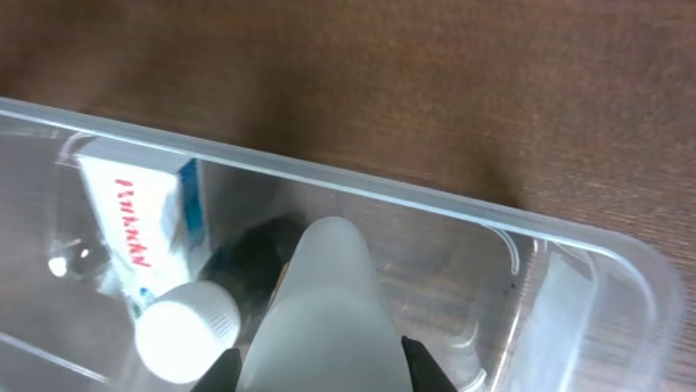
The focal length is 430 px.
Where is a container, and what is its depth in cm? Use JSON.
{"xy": [538, 300], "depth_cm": 21.5}
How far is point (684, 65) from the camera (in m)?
0.186
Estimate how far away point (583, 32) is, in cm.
19.4
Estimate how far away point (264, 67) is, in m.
0.238
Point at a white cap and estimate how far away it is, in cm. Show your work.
Location: (187, 324)
Opposite edges: (148, 368), (225, 291)
Apparent size = √((225 - 148)² + (368 - 291)²) = 109 px
Real size ≈ 3.6 cm
Distance from the camera = focal length · real size / apparent size = 430 · 3.6 / 109 = 14.2 cm
